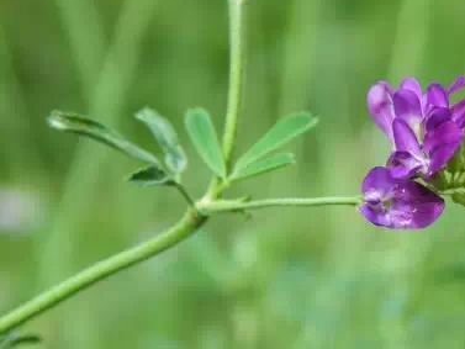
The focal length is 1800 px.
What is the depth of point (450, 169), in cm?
23.0
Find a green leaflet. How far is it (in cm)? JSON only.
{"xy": [98, 133], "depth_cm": 24.5}
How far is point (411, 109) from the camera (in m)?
0.232
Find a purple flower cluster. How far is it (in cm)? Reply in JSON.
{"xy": [447, 160], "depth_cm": 22.6}
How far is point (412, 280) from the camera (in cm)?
35.9
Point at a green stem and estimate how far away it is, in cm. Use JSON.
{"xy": [273, 202], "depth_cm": 22.8}
